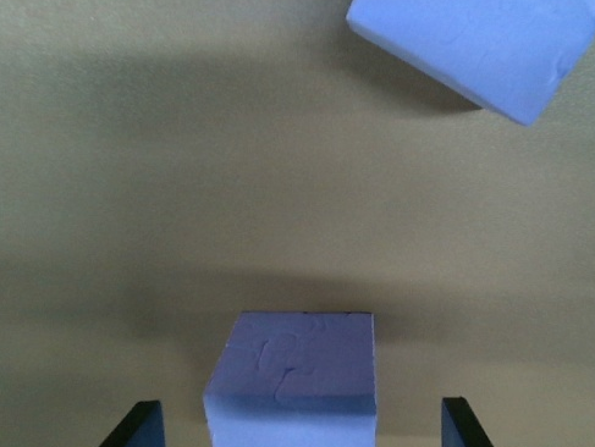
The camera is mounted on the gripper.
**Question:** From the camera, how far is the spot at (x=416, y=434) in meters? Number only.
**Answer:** 0.233

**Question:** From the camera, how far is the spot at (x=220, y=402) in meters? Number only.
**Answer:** 0.164

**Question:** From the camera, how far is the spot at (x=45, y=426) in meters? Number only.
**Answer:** 0.262

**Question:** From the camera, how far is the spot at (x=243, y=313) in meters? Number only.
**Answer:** 0.223

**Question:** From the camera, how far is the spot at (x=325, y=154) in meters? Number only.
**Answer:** 0.195

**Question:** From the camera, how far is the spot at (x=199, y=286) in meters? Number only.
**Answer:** 0.223

